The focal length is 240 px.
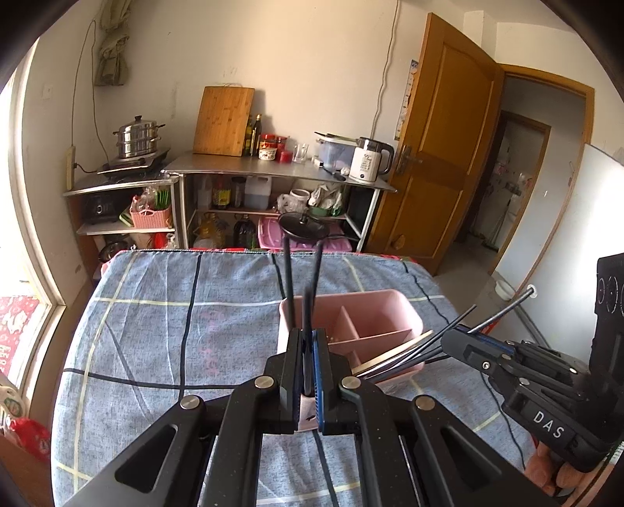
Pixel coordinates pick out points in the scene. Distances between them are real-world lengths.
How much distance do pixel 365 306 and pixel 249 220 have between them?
1396 mm

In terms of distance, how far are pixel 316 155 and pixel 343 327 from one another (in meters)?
1.46

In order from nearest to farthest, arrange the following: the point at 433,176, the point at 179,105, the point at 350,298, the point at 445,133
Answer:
the point at 350,298 < the point at 179,105 < the point at 445,133 < the point at 433,176

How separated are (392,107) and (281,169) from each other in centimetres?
96.5

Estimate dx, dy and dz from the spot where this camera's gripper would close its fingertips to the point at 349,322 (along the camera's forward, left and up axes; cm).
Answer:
(11.9, -4.3, -1.8)

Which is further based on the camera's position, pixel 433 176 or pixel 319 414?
pixel 433 176

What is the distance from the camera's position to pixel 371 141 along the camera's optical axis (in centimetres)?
105.0

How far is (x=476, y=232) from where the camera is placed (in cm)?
289.4

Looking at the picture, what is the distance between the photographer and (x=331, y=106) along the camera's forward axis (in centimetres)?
125.4

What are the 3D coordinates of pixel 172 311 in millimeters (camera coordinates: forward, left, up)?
(351, 227, -63)

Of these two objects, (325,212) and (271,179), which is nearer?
(271,179)

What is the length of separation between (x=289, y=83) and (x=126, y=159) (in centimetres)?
102.2

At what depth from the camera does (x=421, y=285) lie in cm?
54.1

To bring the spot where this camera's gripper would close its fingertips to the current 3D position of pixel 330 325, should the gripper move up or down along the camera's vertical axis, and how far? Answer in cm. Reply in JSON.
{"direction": "down", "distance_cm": 2.6}

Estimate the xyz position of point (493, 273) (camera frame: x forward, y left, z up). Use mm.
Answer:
(2295, -2242, 0)

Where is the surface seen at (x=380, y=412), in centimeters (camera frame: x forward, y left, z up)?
(6.4, -2.2, -4.3)

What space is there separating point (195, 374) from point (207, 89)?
148.1 centimetres

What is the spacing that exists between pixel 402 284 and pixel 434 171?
1.18 meters

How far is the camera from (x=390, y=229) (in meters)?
1.52

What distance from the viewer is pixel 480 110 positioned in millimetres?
1019

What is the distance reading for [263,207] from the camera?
144.9 cm

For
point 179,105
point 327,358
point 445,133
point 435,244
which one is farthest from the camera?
point 435,244

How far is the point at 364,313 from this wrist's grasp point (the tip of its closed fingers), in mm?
161

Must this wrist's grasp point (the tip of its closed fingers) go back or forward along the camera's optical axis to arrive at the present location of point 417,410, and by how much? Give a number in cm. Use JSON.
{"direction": "back", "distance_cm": 6.7}

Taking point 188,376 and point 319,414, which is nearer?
point 319,414

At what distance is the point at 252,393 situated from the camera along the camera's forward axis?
0.07 metres

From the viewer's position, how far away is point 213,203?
136.0 cm
